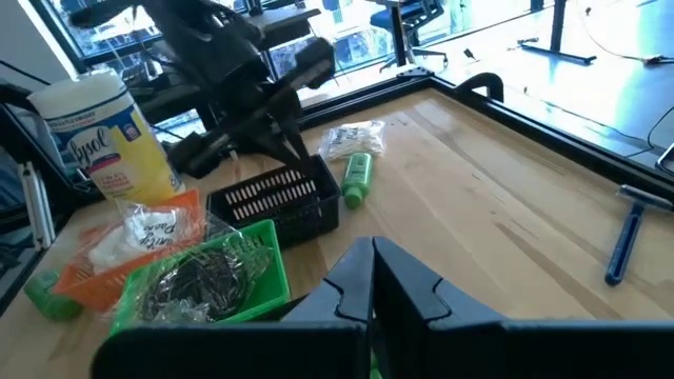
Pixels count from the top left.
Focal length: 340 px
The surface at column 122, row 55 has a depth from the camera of 2.97m.
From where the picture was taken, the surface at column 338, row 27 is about 3.31m away.
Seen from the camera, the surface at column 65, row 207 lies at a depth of 0.60m.
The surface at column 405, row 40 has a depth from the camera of 2.51m.
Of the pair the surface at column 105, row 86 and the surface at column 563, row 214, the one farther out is the surface at column 105, row 86.
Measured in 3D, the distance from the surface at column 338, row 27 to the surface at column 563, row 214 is 3.38m.
